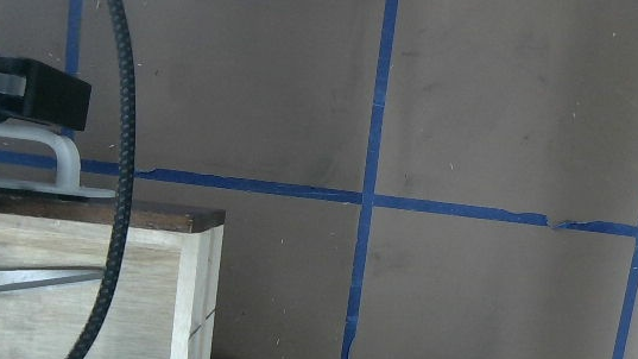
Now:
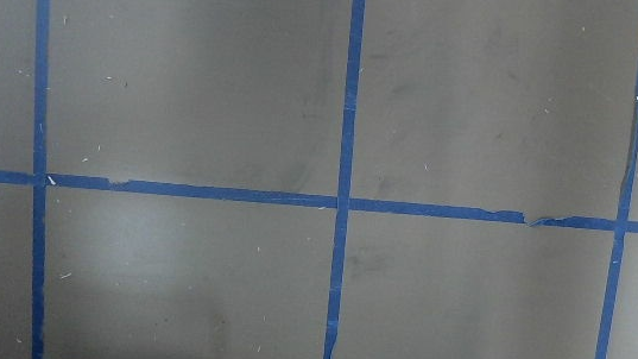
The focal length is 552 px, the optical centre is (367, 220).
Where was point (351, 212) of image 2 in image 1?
[375, 208]
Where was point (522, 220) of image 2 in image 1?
[545, 223]
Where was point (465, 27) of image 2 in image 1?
[496, 28]
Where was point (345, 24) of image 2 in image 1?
[377, 20]
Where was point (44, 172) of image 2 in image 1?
hidden
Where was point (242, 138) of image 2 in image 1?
[270, 130]
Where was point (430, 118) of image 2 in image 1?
[458, 117]
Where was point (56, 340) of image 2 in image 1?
hidden
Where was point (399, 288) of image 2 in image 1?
[420, 286]
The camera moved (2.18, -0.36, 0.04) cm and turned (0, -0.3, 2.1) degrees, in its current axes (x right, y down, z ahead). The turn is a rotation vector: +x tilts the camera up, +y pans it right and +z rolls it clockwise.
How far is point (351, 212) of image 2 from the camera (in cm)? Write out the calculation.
Same point in image 1: (375, 208)
Lens distortion: small
Corrected for the turn = (375, 208) rotated by (0, 0.3, -2.1) degrees = (377, 208)
Disparity in x = 377 - 351 = 26 px
Pixels from centre = 377 - 367 = 10 px
Depth = (focal length * move right - pixels from centre * move ahead) / disparity = (552 * 2.18 - 10 * 0.04) / 26 = (1203.36 - 0.4) / 26 = 1202.96 / 26 = 46.3 cm
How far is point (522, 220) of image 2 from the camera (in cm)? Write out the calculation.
Same point in image 1: (545, 223)
Lens distortion: small
Corrected for the turn = (545, 223) rotated by (0, 0.3, -2.1) degrees = (548, 216)
Disparity in x = 548 - 522 = 26 px
Pixels from centre = 548 - 367 = 181 px
Depth = (focal length * move right - pixels from centre * move ahead) / disparity = (552 * 2.18 - 181 * 0.04) / 26 = (1203.36 - 7.24) / 26 = 1196.12 / 26 = 46.0 cm
